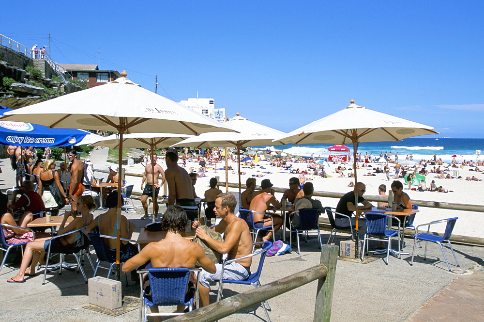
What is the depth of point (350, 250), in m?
6.184
